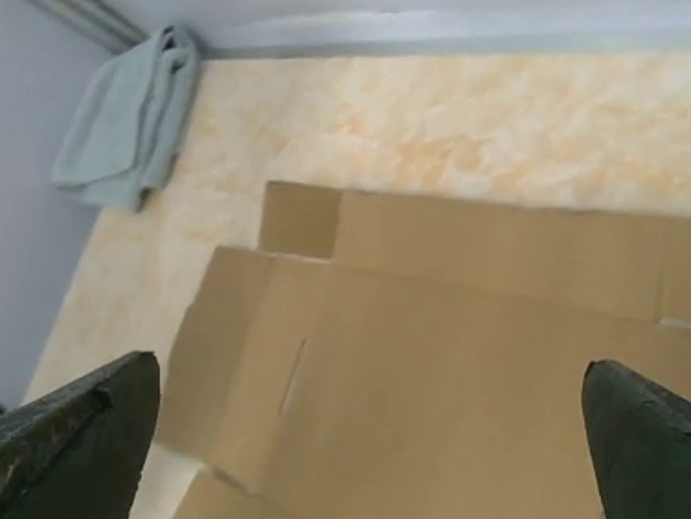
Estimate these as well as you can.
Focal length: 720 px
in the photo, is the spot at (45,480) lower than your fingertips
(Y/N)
Y
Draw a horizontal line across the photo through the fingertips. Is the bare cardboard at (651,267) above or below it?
above
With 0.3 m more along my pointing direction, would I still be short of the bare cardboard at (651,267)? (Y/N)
N
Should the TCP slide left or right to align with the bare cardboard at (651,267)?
right
